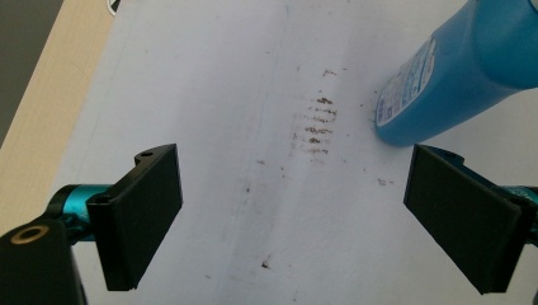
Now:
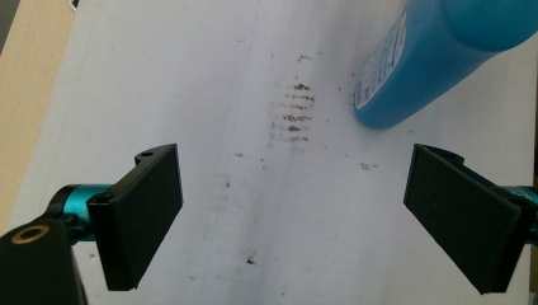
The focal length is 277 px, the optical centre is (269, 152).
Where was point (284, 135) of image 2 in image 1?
[305, 146]
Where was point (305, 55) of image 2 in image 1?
[330, 70]
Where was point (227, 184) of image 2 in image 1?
[247, 190]
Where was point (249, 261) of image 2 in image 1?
[264, 265]
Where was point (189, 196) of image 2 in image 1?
[209, 199]
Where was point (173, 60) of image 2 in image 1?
[203, 67]
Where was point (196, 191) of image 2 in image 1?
[217, 194]
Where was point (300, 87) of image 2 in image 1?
[323, 100]
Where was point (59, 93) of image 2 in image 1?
[94, 92]
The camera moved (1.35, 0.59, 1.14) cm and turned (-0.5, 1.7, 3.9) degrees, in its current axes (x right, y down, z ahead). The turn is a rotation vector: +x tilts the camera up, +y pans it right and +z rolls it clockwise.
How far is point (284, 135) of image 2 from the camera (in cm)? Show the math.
Match in image 1: (305, 146)
Lens distortion: small
With the camera's turn undone = (305, 146) rotated by (0.5, -1.7, -3.9) degrees = (296, 141)
Shift in x = 296 - 284 = 12 px
Pixels from centre = 296 - 269 = 27 px
Depth = (focal length * move right - pixels from centre * move ahead) / shift = (277 * 1.35 - 27 * 1.14) / 12 = (373.95 - 30.78) / 12 = 343.17 / 12 = 28.6 cm
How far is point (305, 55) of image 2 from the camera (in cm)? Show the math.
Match in image 1: (330, 70)
Lens distortion: small
With the camera's turn undone = (330, 70) rotated by (0.5, -1.7, -3.9) degrees = (316, 64)
Shift in x = 316 - 305 = 11 px
Pixels from centre = 316 - 269 = 47 px
Depth = (focal length * move right - pixels from centre * move ahead) / shift = (277 * 1.35 - 47 * 1.14) / 11 = (373.95 - 53.58) / 11 = 320.37 / 11 = 29.1 cm
